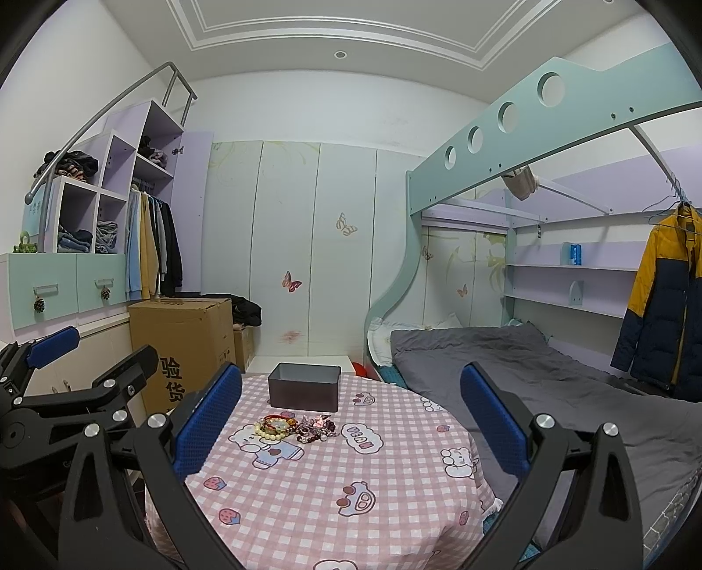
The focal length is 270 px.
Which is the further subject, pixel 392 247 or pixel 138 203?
pixel 392 247

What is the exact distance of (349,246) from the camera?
5.717ft

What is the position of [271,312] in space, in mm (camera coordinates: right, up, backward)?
(-505, -170, -1699)

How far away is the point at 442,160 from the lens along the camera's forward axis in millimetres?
1227

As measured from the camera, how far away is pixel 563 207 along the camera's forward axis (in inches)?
51.51

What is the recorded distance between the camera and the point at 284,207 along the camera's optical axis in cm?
166.6

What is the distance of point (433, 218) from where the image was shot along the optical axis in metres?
1.766

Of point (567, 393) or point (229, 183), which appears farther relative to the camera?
point (229, 183)

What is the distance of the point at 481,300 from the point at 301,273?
4.355 feet

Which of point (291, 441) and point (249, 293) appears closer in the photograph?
point (291, 441)

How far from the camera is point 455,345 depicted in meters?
1.477

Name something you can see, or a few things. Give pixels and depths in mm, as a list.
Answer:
- grey cover [549, 377]: 938 mm

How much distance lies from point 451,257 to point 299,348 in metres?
1.228

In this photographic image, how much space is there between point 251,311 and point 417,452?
4.253 feet

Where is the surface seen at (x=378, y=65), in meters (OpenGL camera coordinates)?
(0.223, 1.697, -1.565)

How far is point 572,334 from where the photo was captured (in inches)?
49.29

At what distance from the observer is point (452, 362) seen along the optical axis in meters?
1.263

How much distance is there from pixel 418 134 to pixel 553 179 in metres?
1.061
